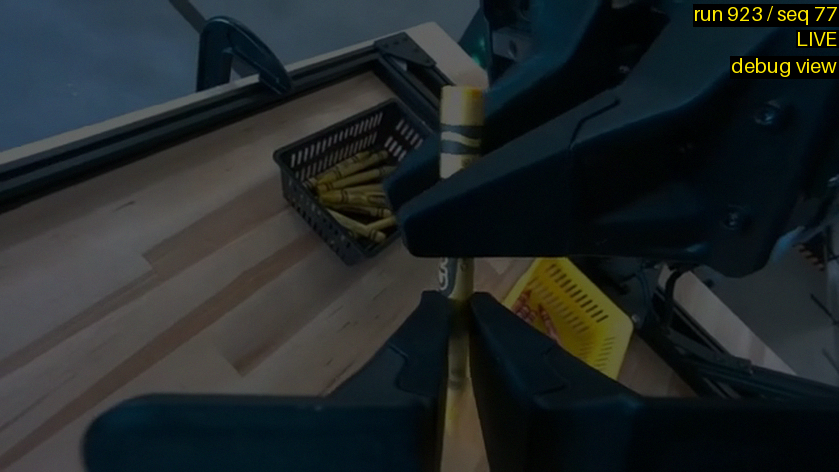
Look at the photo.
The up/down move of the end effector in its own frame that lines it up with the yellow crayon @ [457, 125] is 5 cm up.
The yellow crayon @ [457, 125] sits 9 cm from the camera.
